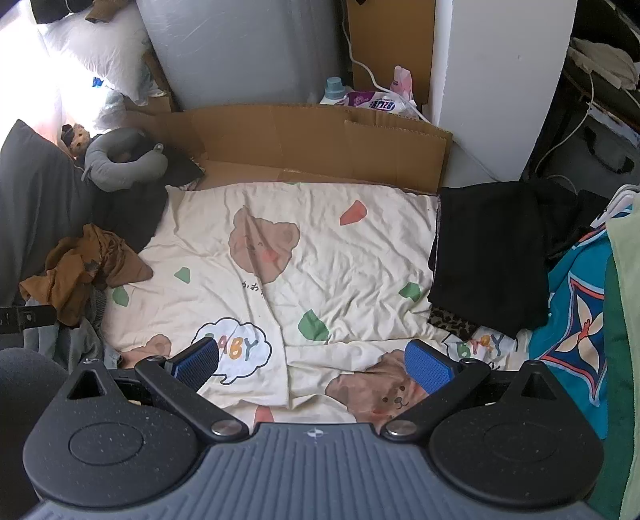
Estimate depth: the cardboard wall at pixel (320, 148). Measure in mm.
763 mm.
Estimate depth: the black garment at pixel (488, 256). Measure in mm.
533 mm.
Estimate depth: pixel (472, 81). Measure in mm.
457 mm.
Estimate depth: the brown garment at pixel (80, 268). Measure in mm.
611 mm.
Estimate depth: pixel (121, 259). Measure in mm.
717 mm.
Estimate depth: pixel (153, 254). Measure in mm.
734 mm.
